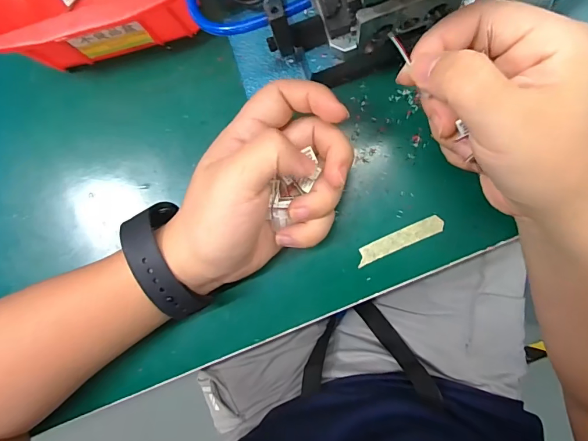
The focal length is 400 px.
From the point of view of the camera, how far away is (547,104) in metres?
0.17

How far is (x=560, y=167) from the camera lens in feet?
0.57

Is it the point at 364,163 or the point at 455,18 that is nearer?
the point at 455,18

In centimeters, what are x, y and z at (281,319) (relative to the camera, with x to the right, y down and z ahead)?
(-0.9, 7.3, 29.2)

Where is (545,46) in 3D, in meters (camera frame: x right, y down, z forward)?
(0.109, -0.075, 0.172)

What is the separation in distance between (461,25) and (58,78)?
0.29 meters

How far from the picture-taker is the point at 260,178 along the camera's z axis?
222 millimetres

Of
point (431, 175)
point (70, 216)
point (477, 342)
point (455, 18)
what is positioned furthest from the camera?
point (477, 342)

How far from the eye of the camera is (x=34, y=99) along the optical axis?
0.31 m

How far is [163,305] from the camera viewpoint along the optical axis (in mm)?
240

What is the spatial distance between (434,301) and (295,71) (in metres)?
0.32

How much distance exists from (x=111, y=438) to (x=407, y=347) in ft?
3.17

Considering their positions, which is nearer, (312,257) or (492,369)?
(312,257)

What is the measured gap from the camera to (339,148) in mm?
231

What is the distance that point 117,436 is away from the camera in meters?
1.07

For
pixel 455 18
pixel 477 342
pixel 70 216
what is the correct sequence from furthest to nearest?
pixel 477 342 → pixel 70 216 → pixel 455 18

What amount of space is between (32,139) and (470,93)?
1.025ft

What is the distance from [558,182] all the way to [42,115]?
1.131 feet

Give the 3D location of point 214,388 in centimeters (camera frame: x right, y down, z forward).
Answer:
(-9.7, 20.6, 48.6)

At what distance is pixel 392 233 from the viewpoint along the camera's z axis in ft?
0.92

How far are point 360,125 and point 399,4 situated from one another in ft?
0.30

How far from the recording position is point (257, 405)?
0.48 m

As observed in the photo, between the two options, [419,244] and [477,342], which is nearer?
[419,244]
